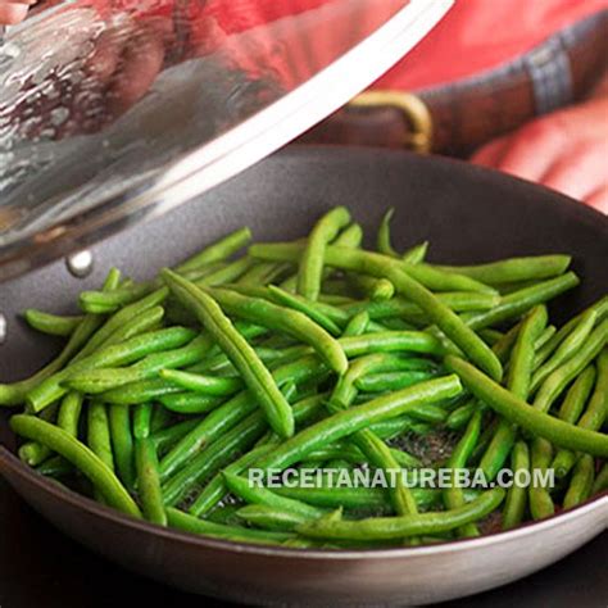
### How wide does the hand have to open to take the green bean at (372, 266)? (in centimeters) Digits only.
0.9

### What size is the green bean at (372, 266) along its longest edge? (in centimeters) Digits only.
11.0

